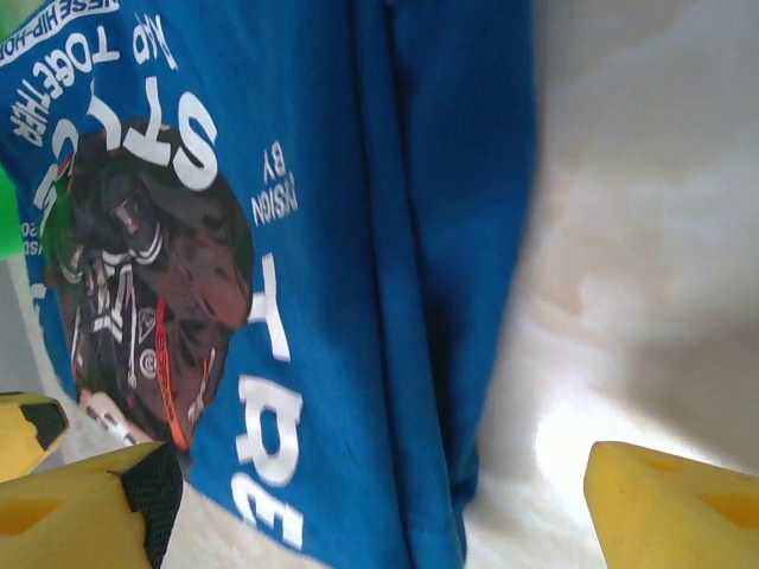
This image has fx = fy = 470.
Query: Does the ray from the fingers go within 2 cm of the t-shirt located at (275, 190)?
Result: no
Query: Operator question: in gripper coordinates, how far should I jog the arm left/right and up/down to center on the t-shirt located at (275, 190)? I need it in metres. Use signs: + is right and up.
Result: (-0.026, 0.045)
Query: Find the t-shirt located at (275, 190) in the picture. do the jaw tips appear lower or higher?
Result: lower
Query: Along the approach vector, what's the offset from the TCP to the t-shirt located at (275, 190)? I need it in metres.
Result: 0.043
